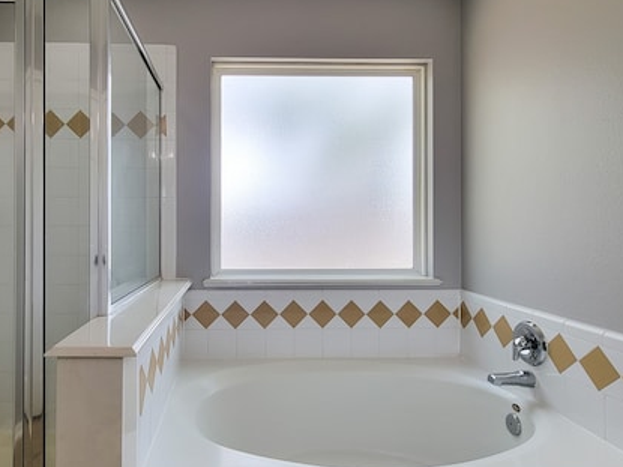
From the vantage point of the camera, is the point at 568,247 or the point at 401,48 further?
the point at 401,48

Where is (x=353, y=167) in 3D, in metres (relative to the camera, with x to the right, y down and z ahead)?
(0.18, -0.32, 2.06)

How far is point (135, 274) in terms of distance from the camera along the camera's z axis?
1.46m

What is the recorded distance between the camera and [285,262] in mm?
2019

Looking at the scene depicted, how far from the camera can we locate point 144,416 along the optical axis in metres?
1.08

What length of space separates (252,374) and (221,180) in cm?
88

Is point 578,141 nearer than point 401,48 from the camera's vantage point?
Yes

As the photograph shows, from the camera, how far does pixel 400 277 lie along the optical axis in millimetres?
2073

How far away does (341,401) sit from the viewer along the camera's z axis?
182 centimetres

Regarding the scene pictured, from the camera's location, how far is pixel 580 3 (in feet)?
4.54

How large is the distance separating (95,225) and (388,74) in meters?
1.55

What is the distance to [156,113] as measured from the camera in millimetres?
1764

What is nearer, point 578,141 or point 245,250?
point 578,141

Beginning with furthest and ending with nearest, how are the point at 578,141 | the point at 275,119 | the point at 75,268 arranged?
1. the point at 275,119
2. the point at 578,141
3. the point at 75,268

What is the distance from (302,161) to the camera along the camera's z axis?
6.60ft

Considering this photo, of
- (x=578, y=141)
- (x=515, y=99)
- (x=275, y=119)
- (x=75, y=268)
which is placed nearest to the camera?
(x=75, y=268)

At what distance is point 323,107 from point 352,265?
770mm

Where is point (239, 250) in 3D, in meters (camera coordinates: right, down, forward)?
(-0.36, 0.08, 1.98)

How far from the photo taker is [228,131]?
195 cm

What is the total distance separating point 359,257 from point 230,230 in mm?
635

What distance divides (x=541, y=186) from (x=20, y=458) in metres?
1.84

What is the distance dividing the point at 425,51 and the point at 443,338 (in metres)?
1.33

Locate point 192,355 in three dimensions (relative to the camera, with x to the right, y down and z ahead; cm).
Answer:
(-55, 55, 186)
